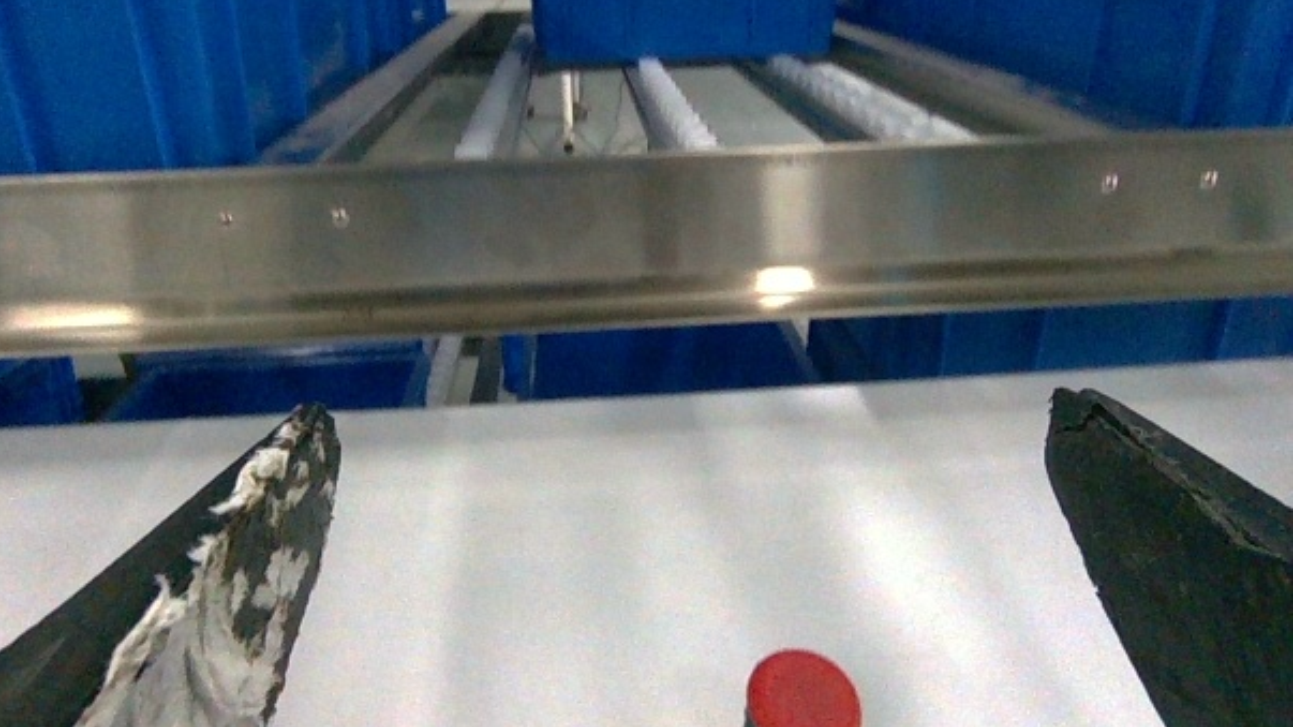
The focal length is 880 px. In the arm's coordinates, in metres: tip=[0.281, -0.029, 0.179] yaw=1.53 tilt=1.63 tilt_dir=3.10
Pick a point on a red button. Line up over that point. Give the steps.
Red button: pixel (800, 691)
Going straight down, the gripper lands: below the picture
Offset right in the picture ~ 0.049 m
Offset up in the picture ~ 0.107 m
Picture right, in the arm's axes = (cos(yaw), sin(yaw)) = (cos(1.53), sin(1.53)) = (0.041, 0.999)
Picture up, in the arm's axes = (-sin(yaw), cos(yaw)) = (-0.999, 0.041)
Move = offset right * picture right + offset up * picture up = 0.049 * (0.041, 0.999) + 0.107 * (-0.999, 0.041) = (-0.105, 0.053) m
Target = tip + move = (0.281, -0.029) + (-0.105, 0.053) = (0.176, 0.024) m
Length of the move = sqrt((-0.105)**2 + 0.053**2) = 0.118 m
Lined up before the move (within 0.02 m)? 0.118 >= 0.02, so no
